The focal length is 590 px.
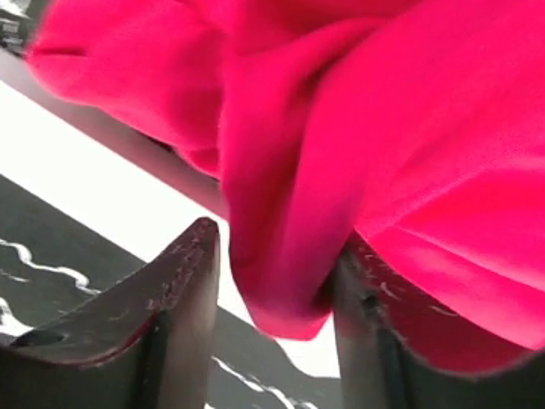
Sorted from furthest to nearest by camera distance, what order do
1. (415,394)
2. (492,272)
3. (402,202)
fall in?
1. (492,272)
2. (402,202)
3. (415,394)

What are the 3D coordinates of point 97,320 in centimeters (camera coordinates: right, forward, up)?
(-2.5, 8.4, -1.6)

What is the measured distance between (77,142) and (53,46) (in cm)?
3.0

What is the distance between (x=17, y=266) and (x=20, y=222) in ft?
0.07

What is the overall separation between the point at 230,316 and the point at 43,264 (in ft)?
0.25

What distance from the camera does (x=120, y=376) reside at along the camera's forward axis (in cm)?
6.2

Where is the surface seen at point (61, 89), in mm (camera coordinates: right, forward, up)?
(-59, 162, 32)

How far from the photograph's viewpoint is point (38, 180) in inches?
7.36

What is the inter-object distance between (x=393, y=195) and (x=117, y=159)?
8.4 centimetres

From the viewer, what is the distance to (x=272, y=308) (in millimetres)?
151

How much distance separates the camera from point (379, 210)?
149 millimetres

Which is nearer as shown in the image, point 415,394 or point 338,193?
point 415,394

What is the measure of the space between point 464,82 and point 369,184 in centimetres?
3.3

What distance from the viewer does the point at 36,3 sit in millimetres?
183

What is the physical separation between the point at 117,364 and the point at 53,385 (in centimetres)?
1.7

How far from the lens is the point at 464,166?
144 mm

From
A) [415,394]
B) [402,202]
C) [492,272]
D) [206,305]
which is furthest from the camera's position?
[492,272]

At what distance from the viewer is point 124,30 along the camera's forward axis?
0.517 ft

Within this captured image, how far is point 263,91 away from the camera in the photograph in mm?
144

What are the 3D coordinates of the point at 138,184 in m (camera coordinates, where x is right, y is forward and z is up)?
(-0.041, 0.181, 0.006)

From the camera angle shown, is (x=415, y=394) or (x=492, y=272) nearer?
(x=415, y=394)

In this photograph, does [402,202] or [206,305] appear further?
[402,202]

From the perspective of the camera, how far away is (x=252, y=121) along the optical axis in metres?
0.14
